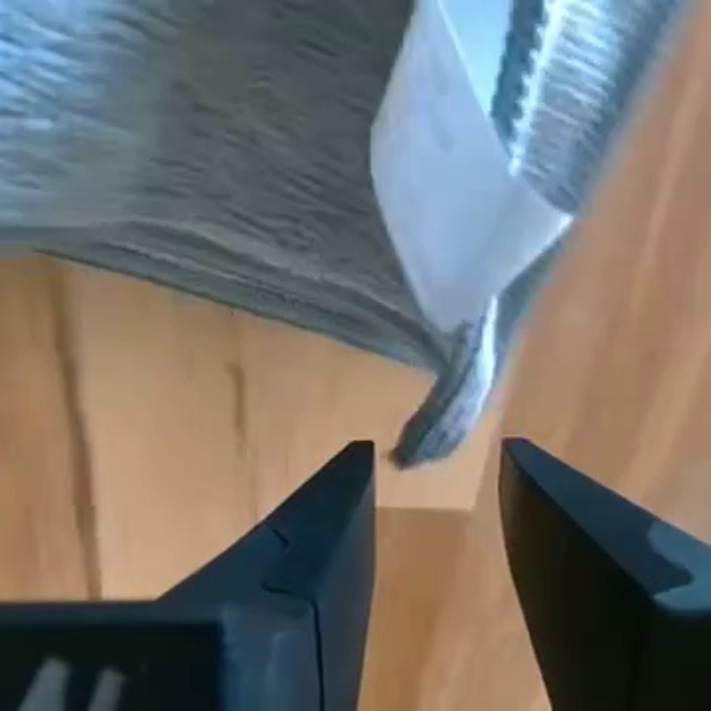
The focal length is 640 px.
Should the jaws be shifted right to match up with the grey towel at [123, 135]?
No.
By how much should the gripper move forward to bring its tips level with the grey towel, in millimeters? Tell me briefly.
About 18 millimetres along the axis.
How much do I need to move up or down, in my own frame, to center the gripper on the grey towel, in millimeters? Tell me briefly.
The grey towel is 53 millimetres up.
